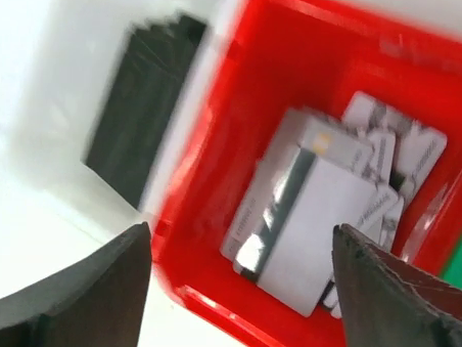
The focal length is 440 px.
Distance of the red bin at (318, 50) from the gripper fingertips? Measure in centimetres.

12.3 cm

